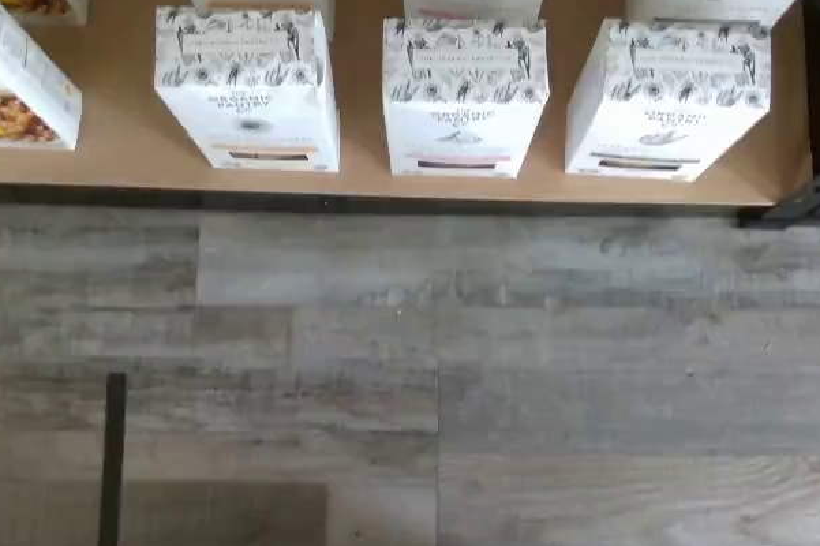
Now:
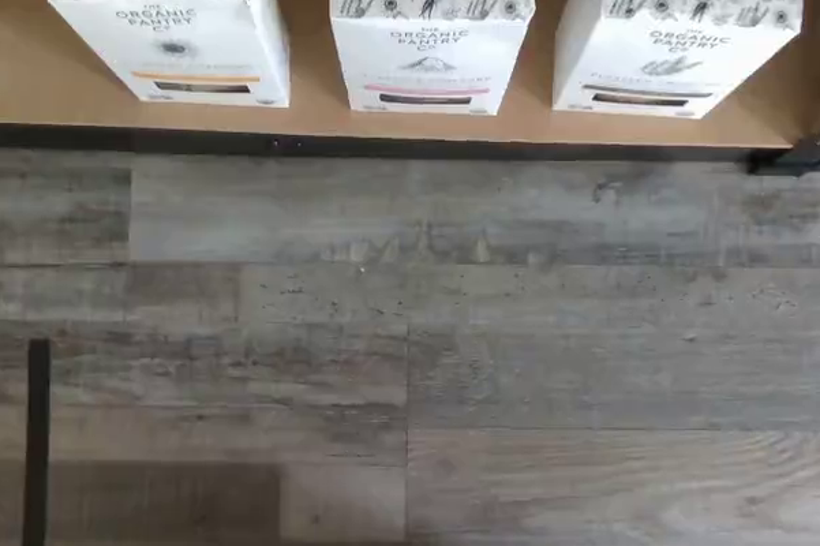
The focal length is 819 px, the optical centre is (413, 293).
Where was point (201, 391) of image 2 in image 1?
[257, 418]
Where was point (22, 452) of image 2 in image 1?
[99, 473]
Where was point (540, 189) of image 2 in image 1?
[555, 241]
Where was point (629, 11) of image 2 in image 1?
[627, 95]
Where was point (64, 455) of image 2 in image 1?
[137, 475]
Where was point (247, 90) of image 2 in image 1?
[306, 158]
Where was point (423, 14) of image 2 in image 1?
[458, 98]
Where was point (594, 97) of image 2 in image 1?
[600, 163]
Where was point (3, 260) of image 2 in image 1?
[87, 303]
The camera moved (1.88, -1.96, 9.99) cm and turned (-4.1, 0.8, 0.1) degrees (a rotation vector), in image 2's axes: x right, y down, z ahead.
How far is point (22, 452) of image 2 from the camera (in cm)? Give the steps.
Match in image 1: (99, 473)
Lens distortion: small
Corrected for the turn = (99, 473) rotated by (4.1, -0.8, -0.1) degrees = (90, 414)
Disparity in x = 90 - 22 = 68 px
Pixels from centre = 90 - 413 = -323 px
Depth = (focal length · move right - pixels from centre · move ahead) / disparity = (819 · 1.88 - (-323) · 9.99) / 68 = (1539.72 - (-3226.77)) / 68 = 4766.49 / 68 = 70.1 cm
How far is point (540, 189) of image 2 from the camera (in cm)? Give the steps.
Match in image 1: (555, 241)
Lens distortion: small
Corrected for the turn = (555, 241) rotated by (4.1, -0.8, -0.1) degrees = (544, 182)
Disparity in y = 182 - 189 = -7 px, too small to triangulate
Depth ≈ 73.7 cm
